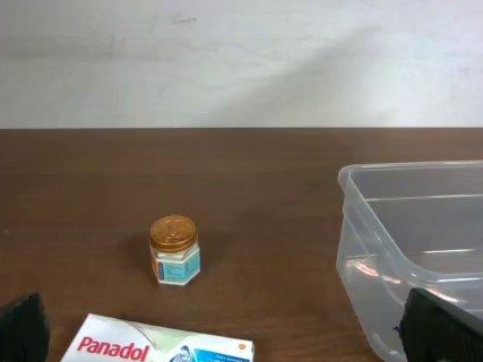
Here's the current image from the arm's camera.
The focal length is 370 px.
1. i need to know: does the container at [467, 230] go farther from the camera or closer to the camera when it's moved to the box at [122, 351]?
closer
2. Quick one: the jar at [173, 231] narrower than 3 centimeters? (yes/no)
no
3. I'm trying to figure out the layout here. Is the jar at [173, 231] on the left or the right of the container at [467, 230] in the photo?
left
